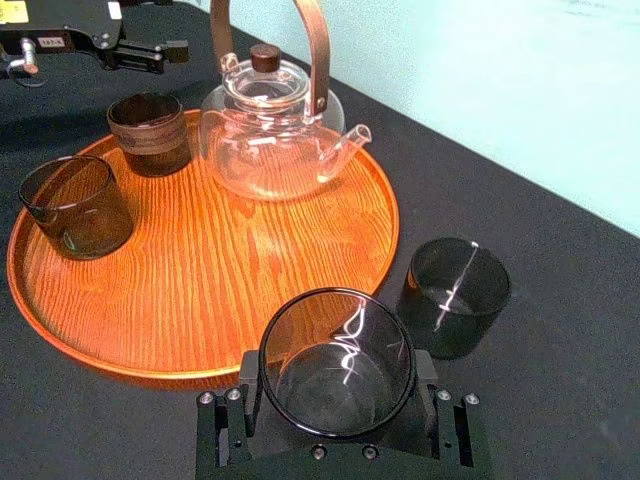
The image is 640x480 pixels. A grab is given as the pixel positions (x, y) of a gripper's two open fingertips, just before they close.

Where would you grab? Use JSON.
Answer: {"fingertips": [[105, 145], [197, 128]]}

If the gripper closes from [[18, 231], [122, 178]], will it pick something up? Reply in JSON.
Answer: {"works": true}

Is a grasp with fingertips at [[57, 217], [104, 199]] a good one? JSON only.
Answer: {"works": false, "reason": "too_narrow"}

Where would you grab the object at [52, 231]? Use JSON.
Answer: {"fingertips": [[22, 231], [135, 190]]}

